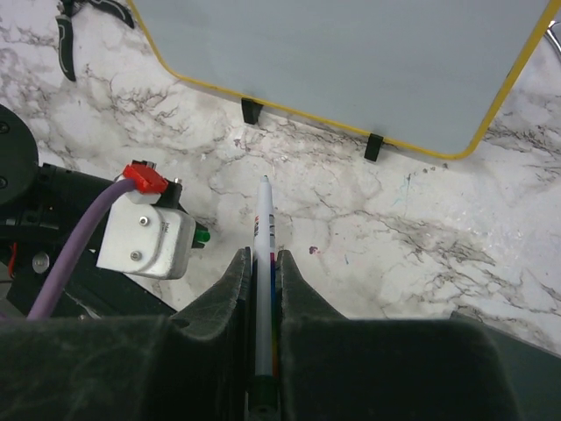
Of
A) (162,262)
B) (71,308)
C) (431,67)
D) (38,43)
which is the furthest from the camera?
(38,43)

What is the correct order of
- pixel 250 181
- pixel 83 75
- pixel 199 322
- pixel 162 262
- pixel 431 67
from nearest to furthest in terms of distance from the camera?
pixel 199 322 < pixel 162 262 < pixel 431 67 < pixel 250 181 < pixel 83 75

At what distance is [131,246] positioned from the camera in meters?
0.192

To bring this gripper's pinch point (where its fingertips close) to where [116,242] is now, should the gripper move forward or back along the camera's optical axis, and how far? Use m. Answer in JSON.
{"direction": "forward", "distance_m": 0.043}

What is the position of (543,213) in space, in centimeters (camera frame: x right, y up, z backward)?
(23.3, 0.0, -30.4)

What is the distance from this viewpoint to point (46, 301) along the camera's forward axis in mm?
132

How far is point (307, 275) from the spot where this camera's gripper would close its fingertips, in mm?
219

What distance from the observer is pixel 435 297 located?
324 millimetres

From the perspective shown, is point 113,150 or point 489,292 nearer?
point 489,292

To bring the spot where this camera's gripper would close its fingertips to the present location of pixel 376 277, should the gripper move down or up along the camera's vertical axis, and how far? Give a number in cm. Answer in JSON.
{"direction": "down", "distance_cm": 4.5}

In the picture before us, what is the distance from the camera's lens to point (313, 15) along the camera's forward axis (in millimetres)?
252

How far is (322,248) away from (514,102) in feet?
0.755

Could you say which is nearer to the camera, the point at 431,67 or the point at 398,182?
the point at 431,67

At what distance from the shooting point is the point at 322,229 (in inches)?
14.23

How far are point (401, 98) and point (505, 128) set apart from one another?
0.395 feet

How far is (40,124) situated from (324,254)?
0.453 m

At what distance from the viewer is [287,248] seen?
1.214 ft

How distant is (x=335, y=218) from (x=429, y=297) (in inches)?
4.63

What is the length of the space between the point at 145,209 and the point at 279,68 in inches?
7.62

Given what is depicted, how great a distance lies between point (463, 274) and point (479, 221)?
0.052 meters

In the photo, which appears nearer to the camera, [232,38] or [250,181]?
[232,38]

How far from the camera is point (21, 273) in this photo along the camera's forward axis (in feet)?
1.557

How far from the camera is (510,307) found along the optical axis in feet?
1.000

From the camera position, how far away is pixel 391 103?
11.33 inches

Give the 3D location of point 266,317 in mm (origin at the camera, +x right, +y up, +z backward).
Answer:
(-5, -33, -108)

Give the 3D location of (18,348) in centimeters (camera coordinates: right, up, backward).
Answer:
(-2.6, -1.3, -3.3)

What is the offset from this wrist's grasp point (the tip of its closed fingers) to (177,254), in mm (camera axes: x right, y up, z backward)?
(-55, -5, -50)
